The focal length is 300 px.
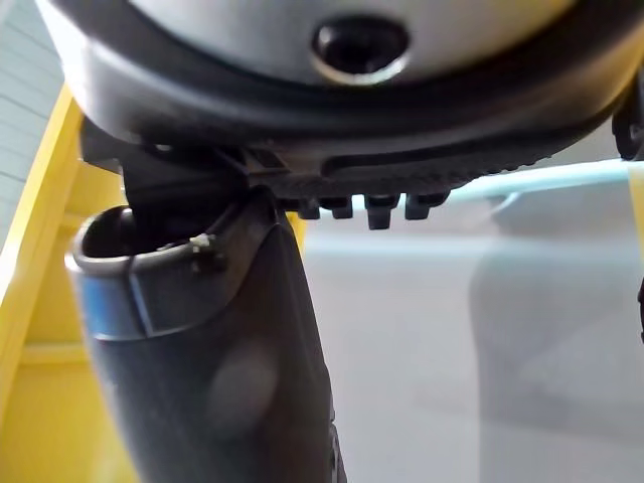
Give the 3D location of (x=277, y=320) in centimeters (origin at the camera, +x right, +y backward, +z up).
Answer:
(-1.1, -6.6, -1.6)

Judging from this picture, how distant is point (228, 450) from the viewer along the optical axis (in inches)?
2.38

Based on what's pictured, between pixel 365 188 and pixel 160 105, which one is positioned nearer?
pixel 160 105

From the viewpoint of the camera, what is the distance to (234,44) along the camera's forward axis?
0.052 meters

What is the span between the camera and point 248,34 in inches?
1.99

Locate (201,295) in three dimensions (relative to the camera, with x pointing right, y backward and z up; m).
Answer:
(-0.022, -0.052, -0.009)

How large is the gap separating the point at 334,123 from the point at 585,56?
45 millimetres

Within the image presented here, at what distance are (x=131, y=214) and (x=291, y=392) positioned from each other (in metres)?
0.053

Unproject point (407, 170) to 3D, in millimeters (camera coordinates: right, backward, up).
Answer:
(19, -75, 18)

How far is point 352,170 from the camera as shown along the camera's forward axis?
0.075m

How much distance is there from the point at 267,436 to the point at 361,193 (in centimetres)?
6.6

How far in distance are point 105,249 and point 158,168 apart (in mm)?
19

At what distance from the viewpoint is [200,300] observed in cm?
5.2

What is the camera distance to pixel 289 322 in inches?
2.71

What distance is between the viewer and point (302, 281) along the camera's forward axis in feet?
0.261

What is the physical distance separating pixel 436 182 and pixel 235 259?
0.055 meters

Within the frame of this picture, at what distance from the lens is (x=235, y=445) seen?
61 millimetres

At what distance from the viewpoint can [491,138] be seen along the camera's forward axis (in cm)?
6.1

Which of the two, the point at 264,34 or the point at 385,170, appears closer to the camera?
the point at 264,34
